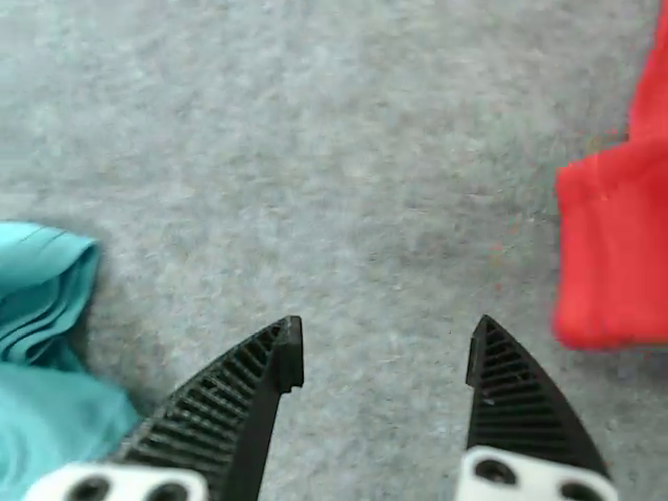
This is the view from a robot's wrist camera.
Q1. Tell me the distance from the camera to the surface at <215, 225>. Tell me briefly.
A1. Roughly 7.5 inches.

Q2. Tell me the distance from the camera to the surface at <386, 88>. Tell me briefly.
A2. Roughly 7.3 inches.

Q3. Tell me the distance from the camera to the surface at <509, 399>. Tell me briefly.
A3. Roughly 3.7 inches.

Q4. Tell me the distance from the camera to the surface at <400, 427>. Tell me briefly.
A4. Roughly 7.3 inches.

Q5. Tell me the distance from the camera to the surface at <96, 214>. Tell me briefly.
A5. Roughly 7.7 inches.

Q6. Tell me the distance from the camera to the surface at <347, 81>. Tell me briefly.
A6. Roughly 7.4 inches.

